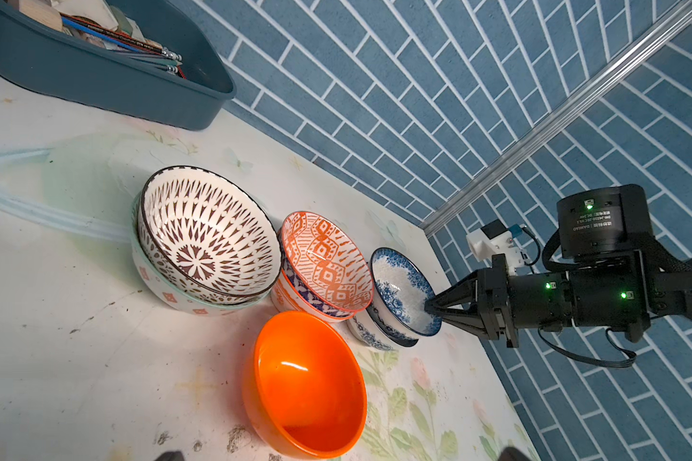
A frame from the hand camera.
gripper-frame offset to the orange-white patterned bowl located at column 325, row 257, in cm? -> left 1.6 cm / down 6.8 cm / forward 28.1 cm
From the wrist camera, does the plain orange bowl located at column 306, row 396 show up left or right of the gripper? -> left
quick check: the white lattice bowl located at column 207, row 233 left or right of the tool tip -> left
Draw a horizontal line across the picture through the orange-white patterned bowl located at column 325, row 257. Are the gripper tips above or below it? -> below
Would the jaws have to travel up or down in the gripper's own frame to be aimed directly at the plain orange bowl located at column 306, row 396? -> down
